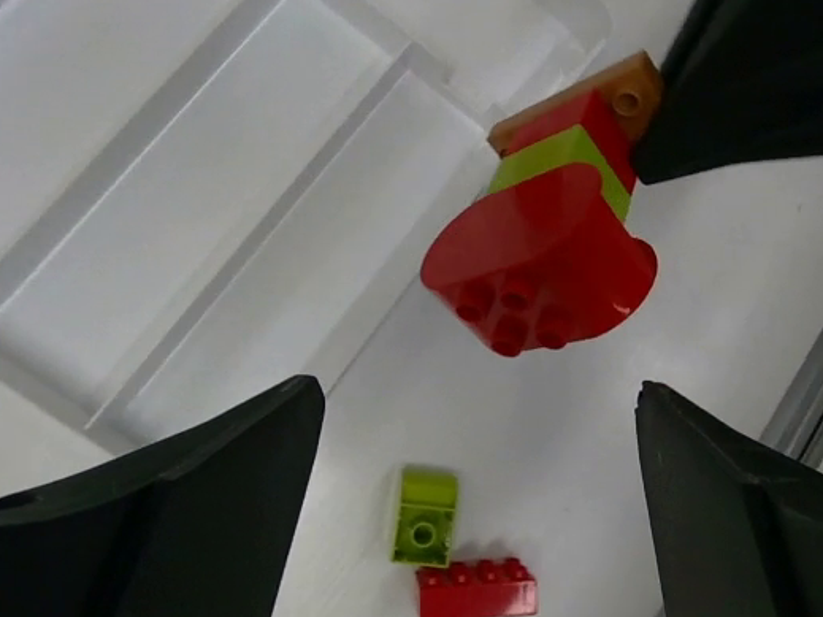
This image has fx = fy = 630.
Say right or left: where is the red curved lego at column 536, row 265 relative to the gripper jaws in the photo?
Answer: Right.
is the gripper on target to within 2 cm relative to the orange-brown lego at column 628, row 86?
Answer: No.
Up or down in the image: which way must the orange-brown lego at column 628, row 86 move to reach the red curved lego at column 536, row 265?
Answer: Down.
